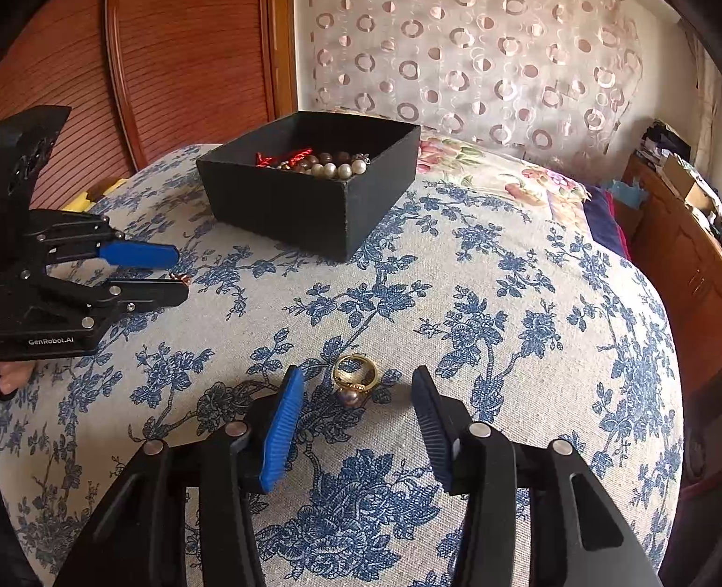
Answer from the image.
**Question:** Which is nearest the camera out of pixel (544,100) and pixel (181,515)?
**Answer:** pixel (181,515)

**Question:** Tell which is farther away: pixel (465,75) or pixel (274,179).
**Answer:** pixel (465,75)

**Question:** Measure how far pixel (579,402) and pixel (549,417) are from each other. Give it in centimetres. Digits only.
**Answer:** 2.5

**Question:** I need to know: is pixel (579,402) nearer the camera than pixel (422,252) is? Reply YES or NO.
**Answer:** YES.

